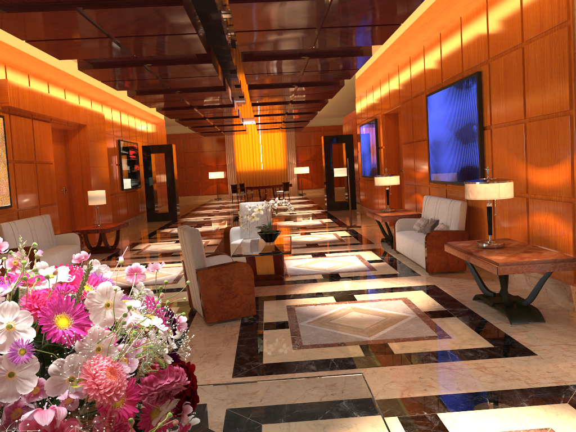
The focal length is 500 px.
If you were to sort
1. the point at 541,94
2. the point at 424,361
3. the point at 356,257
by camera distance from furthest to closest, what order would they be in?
the point at 356,257, the point at 541,94, the point at 424,361

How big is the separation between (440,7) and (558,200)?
4037mm

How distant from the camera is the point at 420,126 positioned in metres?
8.82

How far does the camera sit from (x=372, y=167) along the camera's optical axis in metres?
12.7

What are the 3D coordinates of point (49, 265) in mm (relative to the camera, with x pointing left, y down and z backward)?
(3600, 1054, -7532)

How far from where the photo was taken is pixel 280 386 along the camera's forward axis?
1.75 metres

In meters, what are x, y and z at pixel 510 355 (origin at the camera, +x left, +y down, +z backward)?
(-1.68, 1.21, -3.77)

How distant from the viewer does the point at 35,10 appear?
521 centimetres

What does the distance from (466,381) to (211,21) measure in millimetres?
7414

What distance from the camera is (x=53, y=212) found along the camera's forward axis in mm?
9593

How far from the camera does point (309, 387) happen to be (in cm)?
173

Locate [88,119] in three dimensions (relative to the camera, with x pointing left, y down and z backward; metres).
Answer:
(4.57, -1.75, -11.42)

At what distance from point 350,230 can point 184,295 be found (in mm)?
5832

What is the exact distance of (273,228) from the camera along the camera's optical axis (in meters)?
8.16

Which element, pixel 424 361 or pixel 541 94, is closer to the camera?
pixel 424 361

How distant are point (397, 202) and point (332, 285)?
588 cm

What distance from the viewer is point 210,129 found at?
2074 centimetres

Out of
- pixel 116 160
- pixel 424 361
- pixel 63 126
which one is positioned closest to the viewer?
pixel 424 361

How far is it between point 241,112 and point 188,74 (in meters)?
13.9

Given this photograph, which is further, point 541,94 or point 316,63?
point 316,63

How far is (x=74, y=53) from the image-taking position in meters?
6.98

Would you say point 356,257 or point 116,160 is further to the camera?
point 116,160

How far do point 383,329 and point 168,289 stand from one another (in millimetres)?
3166
